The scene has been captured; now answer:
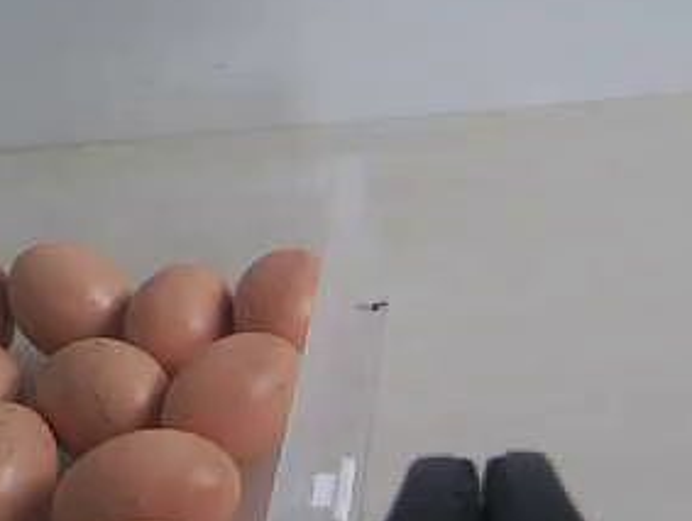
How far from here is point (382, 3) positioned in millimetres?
660

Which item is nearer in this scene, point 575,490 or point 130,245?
point 575,490

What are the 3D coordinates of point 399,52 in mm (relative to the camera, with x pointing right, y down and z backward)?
(30, -117, -675)

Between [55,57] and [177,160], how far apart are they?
0.294 ft

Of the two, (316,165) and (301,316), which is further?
(316,165)

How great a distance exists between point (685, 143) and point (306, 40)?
21.7cm

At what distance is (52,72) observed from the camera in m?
0.70

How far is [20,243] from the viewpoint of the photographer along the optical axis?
2.055 ft

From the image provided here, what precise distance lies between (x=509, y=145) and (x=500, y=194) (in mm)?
56

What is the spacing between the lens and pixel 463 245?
1.842 ft

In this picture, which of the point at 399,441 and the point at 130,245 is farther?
the point at 130,245

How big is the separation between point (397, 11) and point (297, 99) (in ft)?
0.26

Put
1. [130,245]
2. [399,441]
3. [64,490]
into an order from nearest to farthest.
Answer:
[64,490] → [399,441] → [130,245]

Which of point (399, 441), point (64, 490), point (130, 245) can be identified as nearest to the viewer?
point (64, 490)

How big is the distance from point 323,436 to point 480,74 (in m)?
0.30

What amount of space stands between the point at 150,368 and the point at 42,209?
9.78 inches

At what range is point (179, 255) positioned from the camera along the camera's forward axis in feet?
1.95

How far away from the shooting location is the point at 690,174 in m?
0.59

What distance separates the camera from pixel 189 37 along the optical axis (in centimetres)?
68.1

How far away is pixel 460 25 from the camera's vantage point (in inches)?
26.07

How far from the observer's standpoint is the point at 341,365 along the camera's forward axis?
1.595 ft

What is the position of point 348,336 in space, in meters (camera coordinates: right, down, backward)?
(0.001, 0.031, -0.505)

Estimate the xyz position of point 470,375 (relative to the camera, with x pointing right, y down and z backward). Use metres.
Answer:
(0.049, 0.045, -0.473)
